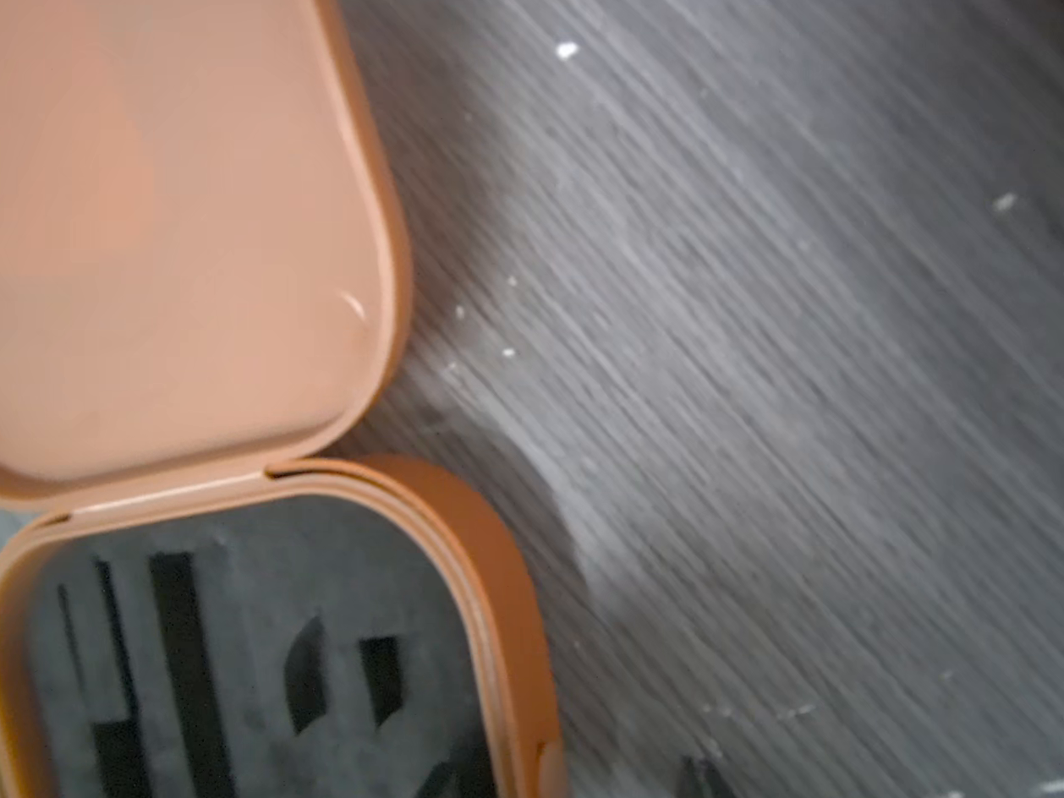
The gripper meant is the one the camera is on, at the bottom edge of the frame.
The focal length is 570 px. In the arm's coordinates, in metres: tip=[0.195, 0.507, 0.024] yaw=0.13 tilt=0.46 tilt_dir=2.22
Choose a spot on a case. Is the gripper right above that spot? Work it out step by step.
Case: at (108, 259)
Spot straight below the gripper: (603, 769)
Offset right in the picture ≈ -0.074 m
Offset up in the picture ≈ 0.079 m
Picture right, in the arm's axes = (cos(yaw), sin(yaw)) = (cos(0.13), sin(0.13)) = (0.992, 0.130)
Picture up, in the arm's axes = (-sin(yaw), cos(yaw)) = (-0.130, 0.992)
Move = offset right · picture right + offset up · picture up = -0.074 · (0.992, 0.130) + 0.079 · (-0.130, 0.992) = (-0.084, 0.069) m
Goal = tip + move = (0.195, 0.507) + (-0.084, 0.069) = (0.111, 0.576) m
Distance to move = √((-0.084)² + 0.069²) = 0.109 m
Lined up (within 0.02 m)? 0.109 ≥ 0.02, so no
